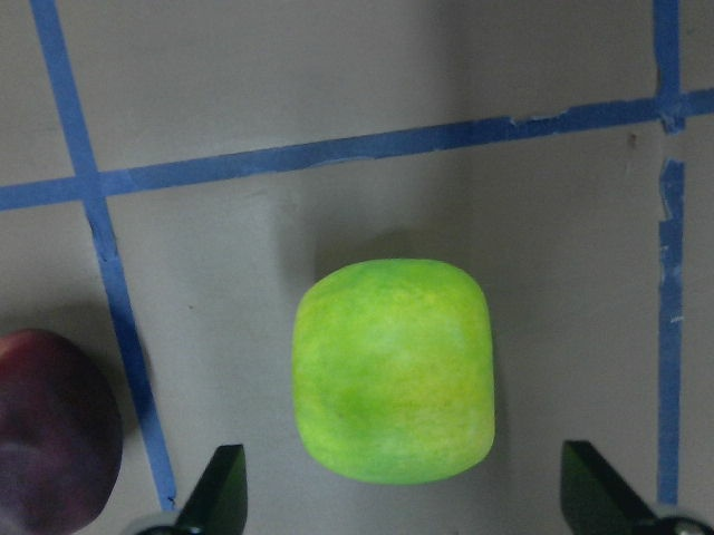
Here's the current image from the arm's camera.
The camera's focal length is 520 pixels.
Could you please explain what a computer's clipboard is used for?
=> It temporarily holds copied or cut content so that it can be pasted elsewhere.
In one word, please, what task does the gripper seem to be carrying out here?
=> Grasping
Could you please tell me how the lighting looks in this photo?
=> Rather dim, with soft shadows
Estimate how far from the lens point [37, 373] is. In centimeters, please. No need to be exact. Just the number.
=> 19
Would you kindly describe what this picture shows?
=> A bright green, rounded fruit-like object sits between the dark tips of a gripper on a greyish surface marked with blue tape, with a dark red, rounded object partly visible at the left.
